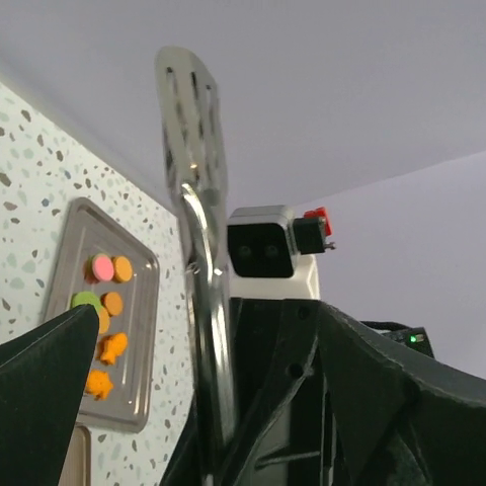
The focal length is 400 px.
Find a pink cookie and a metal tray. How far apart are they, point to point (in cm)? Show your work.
Pink cookie: at (102, 267), depth ≈ 66.0 cm
Metal tray: at (91, 233), depth ≈ 67.7 cm
Gap in the image plane ≈ 6.3 cm
Depth gap = 67.7 - 66.0 = 1.7 cm
Distance = √(gap in the image plane² + depth gap²) = √(6.3² + 1.7²) = 6.5 cm
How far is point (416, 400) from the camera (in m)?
0.072
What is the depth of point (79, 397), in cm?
12.9
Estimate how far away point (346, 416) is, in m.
0.113
